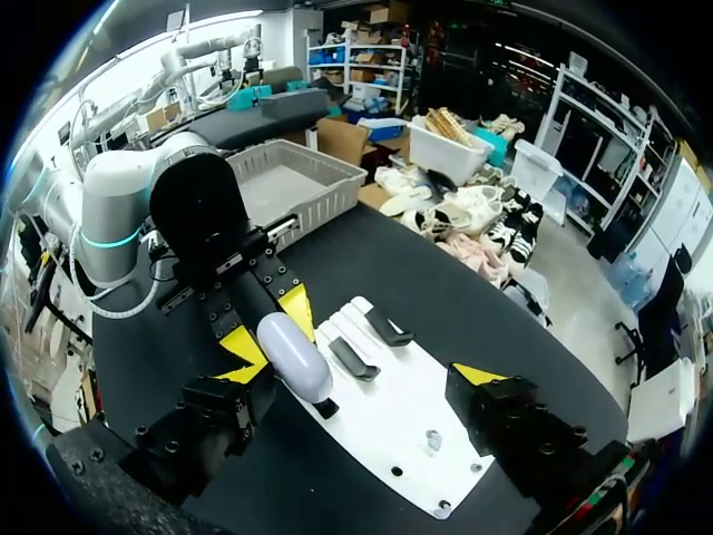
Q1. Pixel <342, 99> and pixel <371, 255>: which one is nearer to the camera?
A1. pixel <371, 255>

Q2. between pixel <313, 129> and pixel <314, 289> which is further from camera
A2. pixel <313, 129>

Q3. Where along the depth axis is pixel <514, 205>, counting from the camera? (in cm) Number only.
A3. 88.3

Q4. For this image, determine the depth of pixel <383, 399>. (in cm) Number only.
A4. 25.2

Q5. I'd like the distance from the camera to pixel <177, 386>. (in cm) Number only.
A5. 23.7

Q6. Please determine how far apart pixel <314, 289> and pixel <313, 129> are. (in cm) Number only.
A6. 128.0

